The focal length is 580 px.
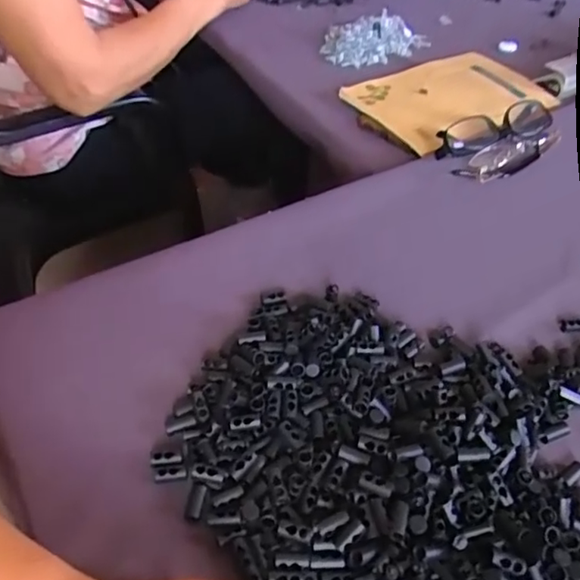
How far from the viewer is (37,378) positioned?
0.369 metres

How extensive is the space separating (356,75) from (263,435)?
512 mm

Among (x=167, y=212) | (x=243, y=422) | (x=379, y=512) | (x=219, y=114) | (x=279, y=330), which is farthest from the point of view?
(x=219, y=114)

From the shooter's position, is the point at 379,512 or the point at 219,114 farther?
the point at 219,114

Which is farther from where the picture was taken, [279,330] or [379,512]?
[279,330]

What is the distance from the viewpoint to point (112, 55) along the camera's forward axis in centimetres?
61.1

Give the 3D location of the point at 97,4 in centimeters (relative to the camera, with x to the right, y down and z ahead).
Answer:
(-23.2, -34.5, 70.4)

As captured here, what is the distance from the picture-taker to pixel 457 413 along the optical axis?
13.64 inches

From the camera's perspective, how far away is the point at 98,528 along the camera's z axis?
30.9 centimetres

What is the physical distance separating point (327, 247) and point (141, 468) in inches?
8.95

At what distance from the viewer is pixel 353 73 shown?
2.335 ft

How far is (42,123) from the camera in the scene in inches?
25.04

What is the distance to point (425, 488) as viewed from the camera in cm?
31.1

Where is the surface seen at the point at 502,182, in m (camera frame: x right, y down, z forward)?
(0.194, -0.098, 0.534)

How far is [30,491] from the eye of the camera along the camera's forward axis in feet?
1.058

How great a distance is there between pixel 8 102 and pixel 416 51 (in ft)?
1.678

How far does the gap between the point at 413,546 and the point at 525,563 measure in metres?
0.054

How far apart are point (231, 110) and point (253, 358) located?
27.78 inches

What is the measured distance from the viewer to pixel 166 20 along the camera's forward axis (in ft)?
2.164

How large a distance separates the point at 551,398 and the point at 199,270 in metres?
0.256

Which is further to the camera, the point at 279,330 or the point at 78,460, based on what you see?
the point at 279,330

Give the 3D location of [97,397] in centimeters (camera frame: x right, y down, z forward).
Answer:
(-12.1, 6.8, 36.7)

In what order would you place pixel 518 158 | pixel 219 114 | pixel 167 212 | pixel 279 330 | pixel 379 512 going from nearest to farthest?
pixel 379 512 → pixel 279 330 → pixel 518 158 → pixel 167 212 → pixel 219 114
